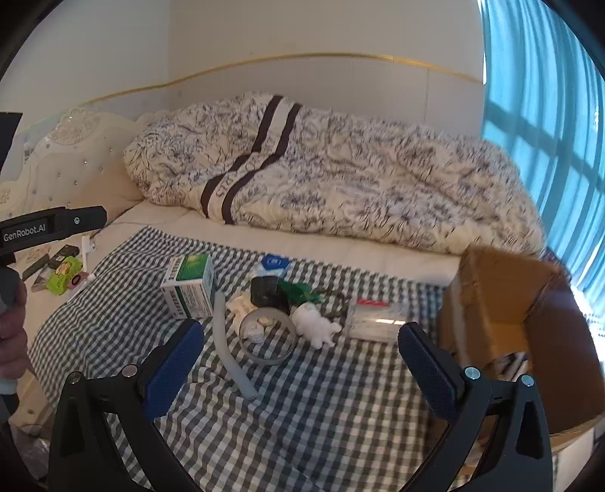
sensor-to-point at (301, 330) distance	33 centimeters
sensor-to-point at (325, 148) distance	80 centimeters
sensor-to-point at (346, 109) distance	104 centimeters
sensor-to-point at (333, 120) distance	87 centimeters
